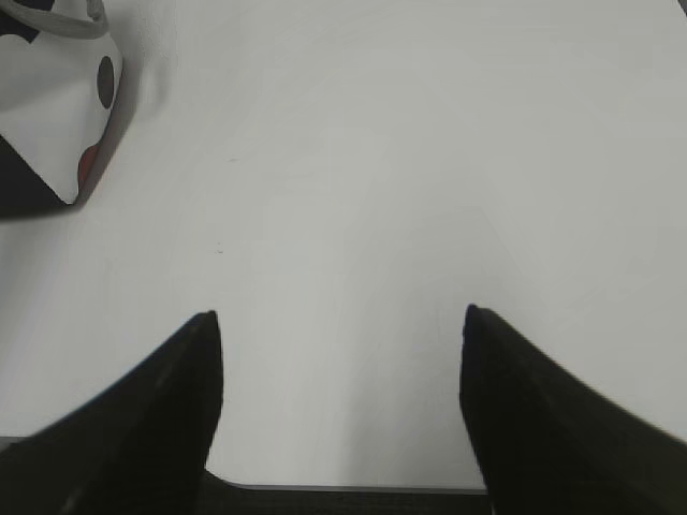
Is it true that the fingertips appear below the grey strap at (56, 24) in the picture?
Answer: Yes.
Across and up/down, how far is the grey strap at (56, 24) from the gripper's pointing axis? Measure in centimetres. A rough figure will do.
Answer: It's 21 cm to the left and 5 cm up in the gripper's frame.
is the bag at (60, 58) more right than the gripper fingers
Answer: no
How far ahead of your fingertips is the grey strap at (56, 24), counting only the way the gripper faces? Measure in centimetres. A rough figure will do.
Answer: The grey strap at (56, 24) is 33 cm ahead.
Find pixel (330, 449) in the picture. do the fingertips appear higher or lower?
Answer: In the picture, the fingertips appear higher than pixel (330, 449).
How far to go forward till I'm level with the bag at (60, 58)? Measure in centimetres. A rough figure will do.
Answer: That'd be 35 cm.
